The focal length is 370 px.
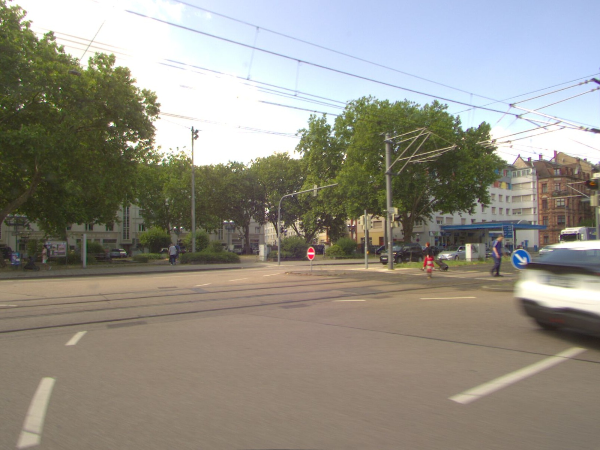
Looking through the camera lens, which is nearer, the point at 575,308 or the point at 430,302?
the point at 575,308

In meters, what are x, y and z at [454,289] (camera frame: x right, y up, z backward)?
(4.82, -1.94, -11.81)

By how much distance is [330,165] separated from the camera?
57309 mm

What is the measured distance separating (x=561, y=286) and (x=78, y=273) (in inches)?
916

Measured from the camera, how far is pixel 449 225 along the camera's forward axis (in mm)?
72094

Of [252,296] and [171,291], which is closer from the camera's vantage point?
[252,296]

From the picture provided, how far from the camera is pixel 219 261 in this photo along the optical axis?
31.8 m

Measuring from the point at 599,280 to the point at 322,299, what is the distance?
591cm

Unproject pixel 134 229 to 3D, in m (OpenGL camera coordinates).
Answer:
(-35.58, -0.88, -76.85)

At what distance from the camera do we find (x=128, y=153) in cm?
2631

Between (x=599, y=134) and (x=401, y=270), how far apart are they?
996cm

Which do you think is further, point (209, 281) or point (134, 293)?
point (209, 281)

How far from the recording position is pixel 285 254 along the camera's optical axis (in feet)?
120

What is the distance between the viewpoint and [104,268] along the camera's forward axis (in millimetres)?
24884

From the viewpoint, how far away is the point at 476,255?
2887cm

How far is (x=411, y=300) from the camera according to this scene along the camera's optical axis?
9.48 meters

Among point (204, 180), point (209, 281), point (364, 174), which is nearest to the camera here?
point (209, 281)

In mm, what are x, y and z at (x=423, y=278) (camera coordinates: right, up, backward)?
(5282, -2182, -16075)

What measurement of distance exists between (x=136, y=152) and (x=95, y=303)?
21403mm

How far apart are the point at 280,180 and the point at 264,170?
344 cm

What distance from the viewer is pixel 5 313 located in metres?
7.41

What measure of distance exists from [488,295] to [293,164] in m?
54.9

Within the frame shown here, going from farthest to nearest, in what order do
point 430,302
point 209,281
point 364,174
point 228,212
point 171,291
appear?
point 228,212 → point 364,174 → point 209,281 → point 171,291 → point 430,302
